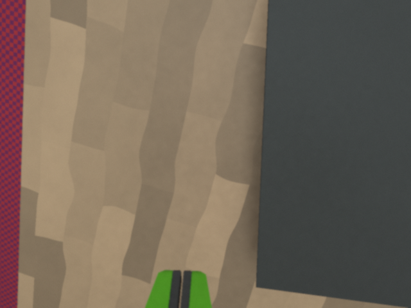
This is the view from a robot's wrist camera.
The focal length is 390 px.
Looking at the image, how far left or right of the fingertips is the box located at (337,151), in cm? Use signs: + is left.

-10.1

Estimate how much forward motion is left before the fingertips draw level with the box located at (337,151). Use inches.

6.7

